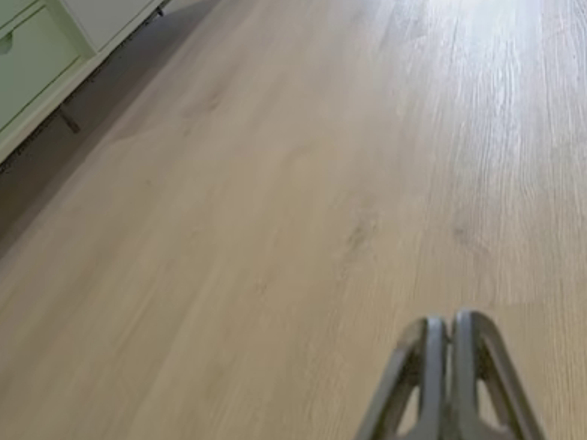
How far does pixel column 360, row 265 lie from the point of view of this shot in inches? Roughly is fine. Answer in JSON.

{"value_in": 39}

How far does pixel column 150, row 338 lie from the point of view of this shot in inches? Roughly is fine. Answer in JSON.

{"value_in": 44}

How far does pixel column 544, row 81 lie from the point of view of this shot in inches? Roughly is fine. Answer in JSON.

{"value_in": 45}

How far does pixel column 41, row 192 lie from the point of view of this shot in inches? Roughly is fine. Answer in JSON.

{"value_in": 74}

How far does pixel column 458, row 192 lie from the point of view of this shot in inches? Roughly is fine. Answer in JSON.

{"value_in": 40}

